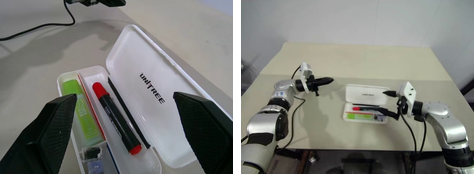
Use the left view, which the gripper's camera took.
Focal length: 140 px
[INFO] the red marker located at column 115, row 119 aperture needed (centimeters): 1.7
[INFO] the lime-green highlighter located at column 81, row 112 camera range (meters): 0.204
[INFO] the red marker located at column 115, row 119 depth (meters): 0.202
